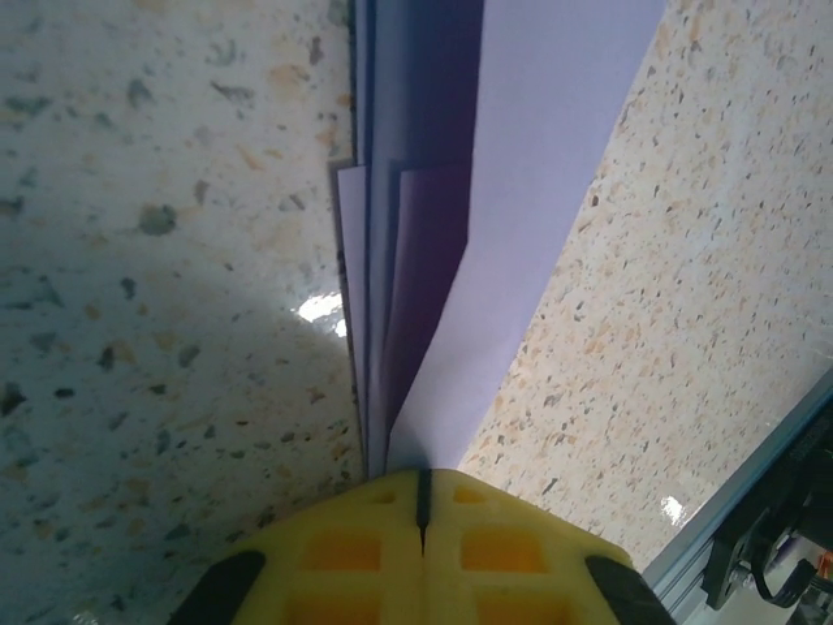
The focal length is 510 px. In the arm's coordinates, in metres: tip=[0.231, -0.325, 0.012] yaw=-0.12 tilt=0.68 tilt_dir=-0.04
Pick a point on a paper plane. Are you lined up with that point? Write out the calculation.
Paper plane: at (514, 195)
Spot straight below the gripper: (414, 490)
Offset right in the picture: about 0.016 m
Offset up in the picture: about 0.054 m
Picture right, in the arm's axes = (cos(yaw), sin(yaw)) = (cos(-0.12), sin(-0.12)) = (0.993, -0.120)
Picture up, in the arm's axes = (-sin(yaw), cos(yaw)) = (0.120, 0.993)
Move = offset right * picture right + offset up * picture up = 0.016 * (0.993, -0.120) + 0.054 * (0.120, 0.993) = (0.022, 0.052) m
Goal = tip + move = (0.231, -0.325) + (0.022, 0.052) = (0.253, -0.273) m
Length of the move = sqrt(0.022^2 + 0.052^2) = 0.056 m
Lined up (within 0.02 m)? 0.056 >= 0.02, so no
